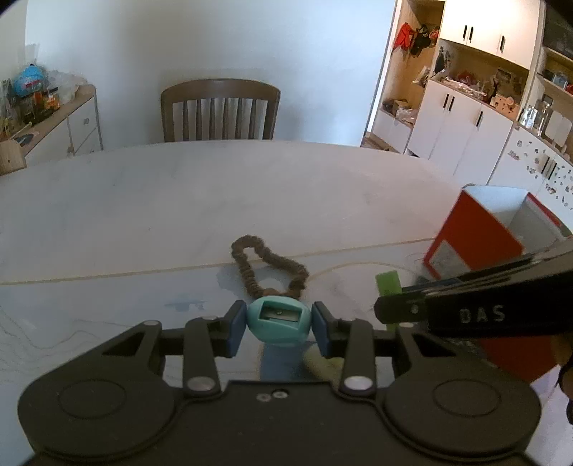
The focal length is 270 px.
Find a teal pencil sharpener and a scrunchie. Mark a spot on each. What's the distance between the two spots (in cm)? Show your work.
Teal pencil sharpener: at (278, 320), depth ~ 13.4 cm
Scrunchie: at (269, 267), depth ~ 26.2 cm
Difference in the image plane ~ 2.0 cm
Depth difference = 26.2 - 13.4 = 12.8 cm
Straight-line distance = sqrt(difference in the image plane**2 + depth difference**2) = sqrt(2.0**2 + 12.8**2) = 13.0 cm
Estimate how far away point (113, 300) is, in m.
0.205
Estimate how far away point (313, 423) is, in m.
0.046
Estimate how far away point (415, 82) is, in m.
2.071
